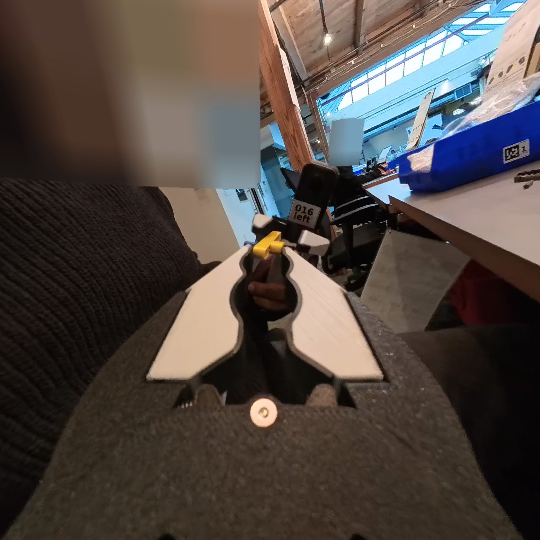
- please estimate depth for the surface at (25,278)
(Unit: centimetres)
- 14.0 cm
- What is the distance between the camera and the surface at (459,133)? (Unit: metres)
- 0.437 m
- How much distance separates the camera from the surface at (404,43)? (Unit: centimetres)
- 468.8 cm
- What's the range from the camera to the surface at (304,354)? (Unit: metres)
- 0.070 m
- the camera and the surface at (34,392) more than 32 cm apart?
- No
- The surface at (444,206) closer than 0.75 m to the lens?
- Yes
